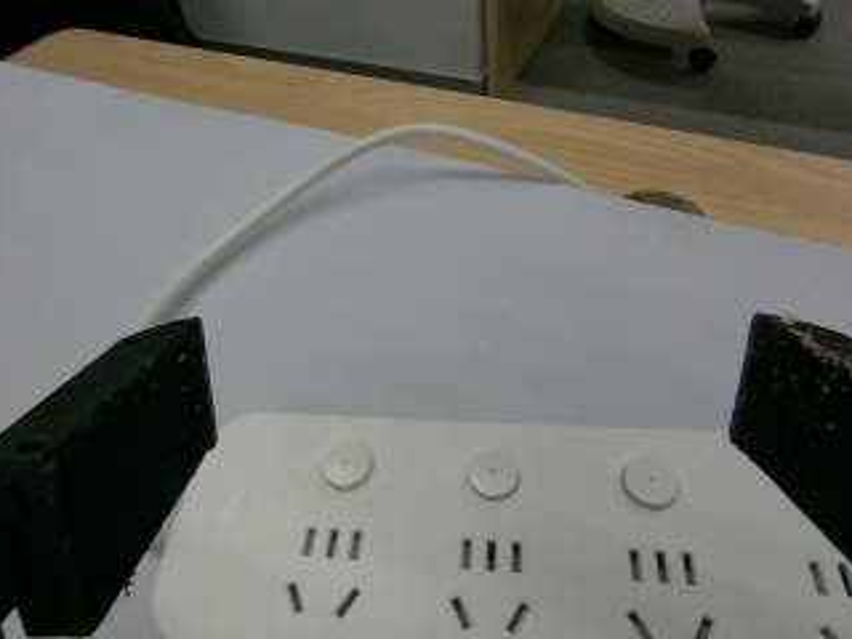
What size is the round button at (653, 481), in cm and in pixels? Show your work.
Physical size ≈ 1.3 cm
Edge pixels: (634, 501), (668, 467)
Size in pixels = sqrt((668 - 634)^2 + (501 - 467)^2) = 48 px
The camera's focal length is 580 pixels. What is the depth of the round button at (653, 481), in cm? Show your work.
Depth = focal length * physical size / size in pixels = 580 * 1.3 / 48 = 15.7 cm
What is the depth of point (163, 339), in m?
0.085
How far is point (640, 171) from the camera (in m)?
0.325
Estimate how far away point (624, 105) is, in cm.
148.9
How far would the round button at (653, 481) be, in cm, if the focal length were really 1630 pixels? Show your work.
Depth = focal length * physical size / size in pixels = 1630 * 1.3 / 48 = 44.1 cm
